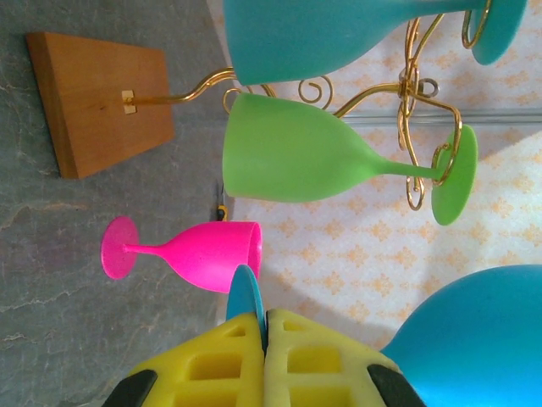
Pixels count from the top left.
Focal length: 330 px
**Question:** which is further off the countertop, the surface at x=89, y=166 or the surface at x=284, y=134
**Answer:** the surface at x=284, y=134

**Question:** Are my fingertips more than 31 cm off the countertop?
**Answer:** nope

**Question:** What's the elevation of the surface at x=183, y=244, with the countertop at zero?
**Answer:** 9.1 cm

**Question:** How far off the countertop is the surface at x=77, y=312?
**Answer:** 0.0 cm

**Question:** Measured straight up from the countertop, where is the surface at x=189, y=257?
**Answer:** 10.0 cm

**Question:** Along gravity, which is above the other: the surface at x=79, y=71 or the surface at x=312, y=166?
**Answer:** the surface at x=312, y=166

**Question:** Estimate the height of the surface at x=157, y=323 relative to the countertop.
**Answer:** 0.0 cm

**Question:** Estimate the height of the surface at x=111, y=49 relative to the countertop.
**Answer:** 2.0 cm

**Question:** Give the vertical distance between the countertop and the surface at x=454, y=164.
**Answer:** 32.7 cm

